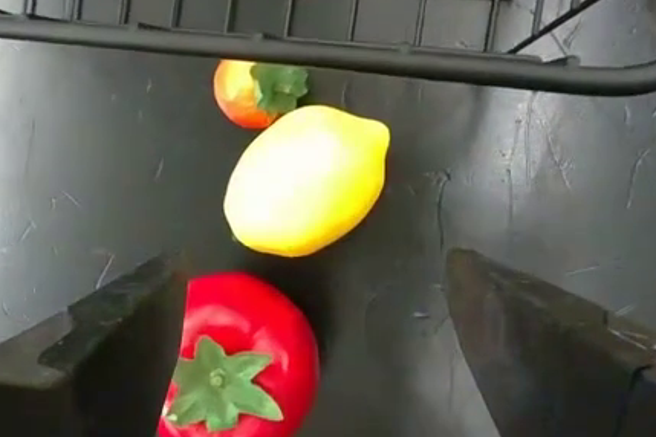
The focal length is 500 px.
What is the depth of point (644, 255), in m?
0.187
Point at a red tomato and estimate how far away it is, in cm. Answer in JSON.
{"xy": [240, 367], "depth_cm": 16.5}
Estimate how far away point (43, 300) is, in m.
0.259
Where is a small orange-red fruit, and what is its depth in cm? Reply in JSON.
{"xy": [257, 90], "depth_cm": 19.1}
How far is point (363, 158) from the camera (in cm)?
17.5
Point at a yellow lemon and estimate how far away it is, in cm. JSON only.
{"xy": [308, 181], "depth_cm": 17.4}
